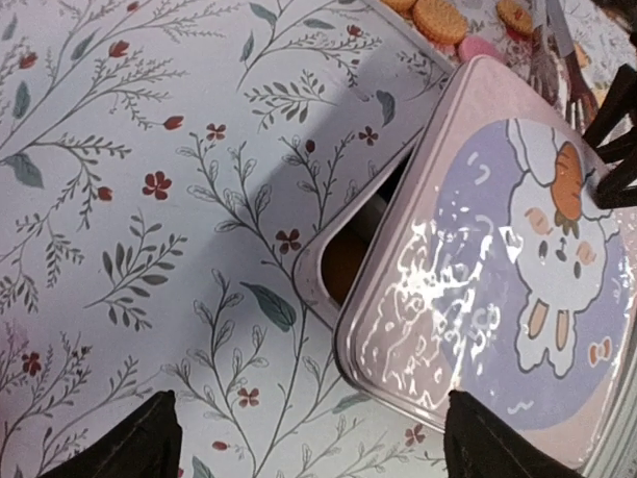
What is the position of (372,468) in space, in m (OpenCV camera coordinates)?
(0.032, 0.136, 0.179)

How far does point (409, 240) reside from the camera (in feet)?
0.440

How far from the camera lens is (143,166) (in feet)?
0.586

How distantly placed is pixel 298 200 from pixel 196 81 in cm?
9.8

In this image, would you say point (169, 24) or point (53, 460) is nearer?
point (53, 460)

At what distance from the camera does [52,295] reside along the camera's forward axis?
155 millimetres

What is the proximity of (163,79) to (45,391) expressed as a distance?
19.7cm

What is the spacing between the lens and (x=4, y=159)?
15.7 centimetres

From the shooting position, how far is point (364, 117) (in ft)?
0.703

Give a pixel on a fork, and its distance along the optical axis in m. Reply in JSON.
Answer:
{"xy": [574, 112], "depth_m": 0.250}

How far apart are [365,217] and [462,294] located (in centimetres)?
5.2

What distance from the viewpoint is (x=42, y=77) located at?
0.170 meters

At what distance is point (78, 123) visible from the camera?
6.79 inches

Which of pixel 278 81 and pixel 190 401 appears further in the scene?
pixel 278 81

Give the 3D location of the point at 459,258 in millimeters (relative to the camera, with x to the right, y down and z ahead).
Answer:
(59, 8, 140)

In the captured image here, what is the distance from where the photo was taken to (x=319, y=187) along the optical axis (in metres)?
0.200

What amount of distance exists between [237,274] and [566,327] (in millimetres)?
176

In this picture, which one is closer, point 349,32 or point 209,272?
point 209,272
